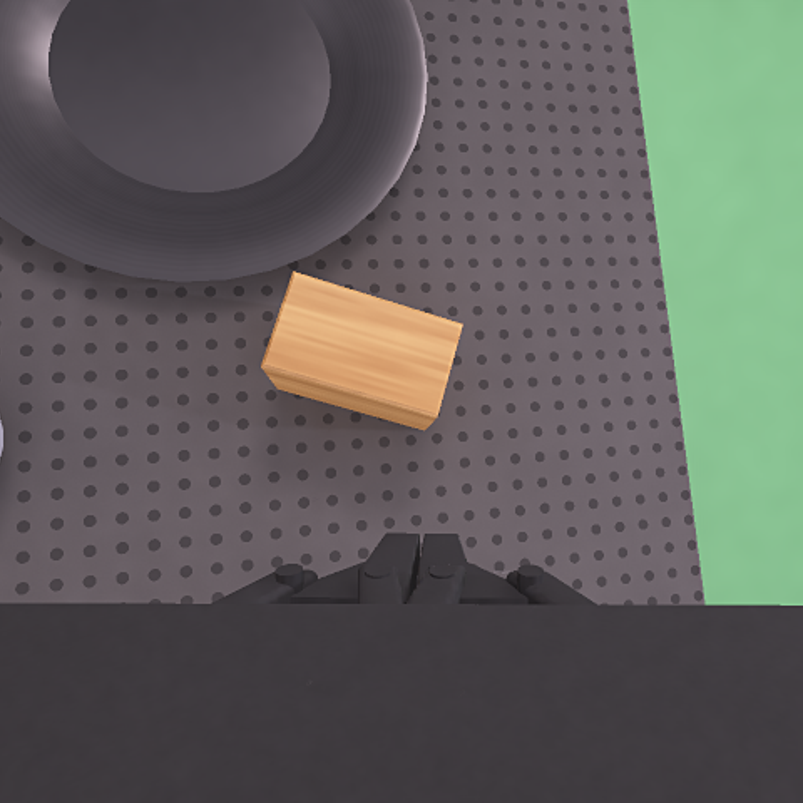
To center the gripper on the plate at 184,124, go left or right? left
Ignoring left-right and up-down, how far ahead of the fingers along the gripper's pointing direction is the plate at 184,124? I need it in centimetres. 18.5 cm
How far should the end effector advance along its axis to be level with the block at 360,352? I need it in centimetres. 11.6 cm
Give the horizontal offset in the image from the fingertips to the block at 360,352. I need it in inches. 1.3 in to the left
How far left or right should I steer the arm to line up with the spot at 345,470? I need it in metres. 0.046 m to the left
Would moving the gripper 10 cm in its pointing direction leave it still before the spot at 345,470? yes
